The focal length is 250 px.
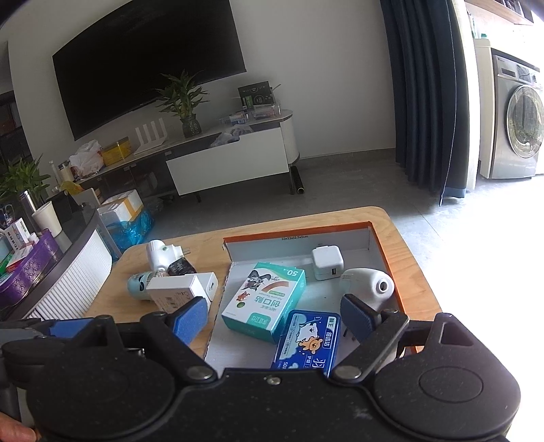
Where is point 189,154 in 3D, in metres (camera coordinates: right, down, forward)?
(-0.394, -0.396, 1.098)

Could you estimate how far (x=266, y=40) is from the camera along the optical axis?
110.0cm

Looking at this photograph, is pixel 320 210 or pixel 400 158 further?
pixel 400 158

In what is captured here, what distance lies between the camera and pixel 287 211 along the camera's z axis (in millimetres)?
1225

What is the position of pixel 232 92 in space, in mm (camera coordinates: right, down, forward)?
(-240, -857, 1288)

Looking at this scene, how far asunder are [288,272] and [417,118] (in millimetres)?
1153

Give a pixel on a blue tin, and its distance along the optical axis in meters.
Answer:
[306, 340], 0.228 meters

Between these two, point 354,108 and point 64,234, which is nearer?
point 64,234

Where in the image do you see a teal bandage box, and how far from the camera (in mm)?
(263, 299), 283 mm

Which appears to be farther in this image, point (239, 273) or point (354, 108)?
point (354, 108)

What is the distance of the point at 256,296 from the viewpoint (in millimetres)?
289

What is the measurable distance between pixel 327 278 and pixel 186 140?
1152mm

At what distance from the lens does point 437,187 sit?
40.61 inches

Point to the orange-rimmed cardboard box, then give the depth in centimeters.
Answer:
(356, 249), 35.7 centimeters

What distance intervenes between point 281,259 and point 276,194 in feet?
3.445

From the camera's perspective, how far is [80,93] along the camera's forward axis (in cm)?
112.4

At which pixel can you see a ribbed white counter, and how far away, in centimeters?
(74,282), 52.5 centimeters

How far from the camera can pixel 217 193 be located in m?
1.550

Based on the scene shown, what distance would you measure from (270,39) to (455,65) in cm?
97.7

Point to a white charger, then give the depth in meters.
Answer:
(328, 261), 0.314 meters

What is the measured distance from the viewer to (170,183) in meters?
1.420

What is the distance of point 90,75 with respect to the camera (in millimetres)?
1065
